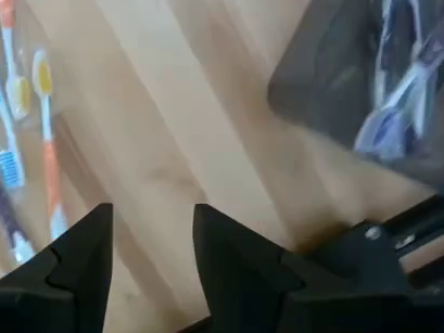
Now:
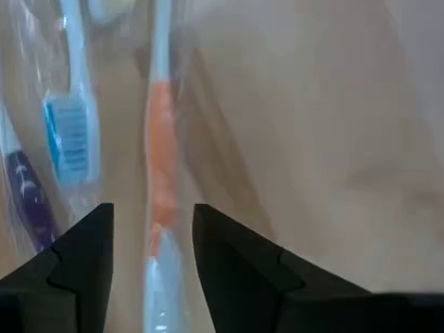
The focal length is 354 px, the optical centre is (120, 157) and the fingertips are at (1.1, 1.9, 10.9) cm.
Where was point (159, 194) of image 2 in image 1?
[52, 189]
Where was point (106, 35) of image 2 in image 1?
[21, 124]
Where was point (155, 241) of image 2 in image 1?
[53, 209]
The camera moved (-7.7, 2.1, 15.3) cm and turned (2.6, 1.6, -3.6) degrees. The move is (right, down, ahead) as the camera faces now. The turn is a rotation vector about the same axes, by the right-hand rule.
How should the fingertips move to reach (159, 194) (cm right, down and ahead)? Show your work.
In image 1: (52, 189)
Lens distortion: small
Without the rotation = (52, 189) rotated by (-2.6, -1.6, 3.6) degrees = (39, 201)
Disparity in x = 39 − 159 = -120 px
Pixels from centre = 39 − 120 = -81 px
Depth = (focal length × move right − pixels from centre × move ahead) ÷ disparity = (354 × (-7.7) − (-81) × 15.3) ÷ (-120) = (-2725.8 − (-1239.3)) ÷ (-120) = -1486.5 ÷ (-120) = 12.4 cm
Right of the camera = (x − centre x) × depth ÷ focal length = (159 − 120) × 12.4 ÷ 354 = 1.4 cm
Down from the camera = (y − centre y) × depth ÷ focal length = (194 − 157) × 12.4 ÷ 354 = 1.3 cm
From the fingertips = (right, down, depth) − fingertips = (1.4, 1.3, 12.4) − (1.1, 1.9, 10.9) = (0.3, -0.6, 1.5) cm
Would the fingertips close on that exact spot? no
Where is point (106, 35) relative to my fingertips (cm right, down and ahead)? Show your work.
In image 1: (21, 124)
Lens distortion: small
Without the rotation = (21, 124) rotated by (-2.6, -1.6, 3.6) degrees = (12, 133)
Disparity in y = 133 − 35 = 98 px
Pixels from centre = 133 − 157 = -24 px
Depth = (focal length × move down − pixels from centre × move ahead) ÷ disparity = (354 × 2.1 − (-24) × 15.3) ÷ 98 = (743.4 − (-367.2)) ÷ 98 = 1110.6 ÷ 98 = 11.3 cm
Right of the camera = (x − centre x) × depth ÷ focal length = (106 − 120) × 11.3 ÷ 354 = -0.4 cm
Down from the camera = (y − centre y) × depth ÷ focal length = (35 − 157) × 11.3 ÷ 354 = -3.9 cm
From the fingertips = (right, down, depth) − fingertips = (-0.4, -3.9, 11.3) − (1.1, 1.9, 10.9) = (-1.5, -5.8, 0.4) cm
Would the fingertips close on that exact spot? no
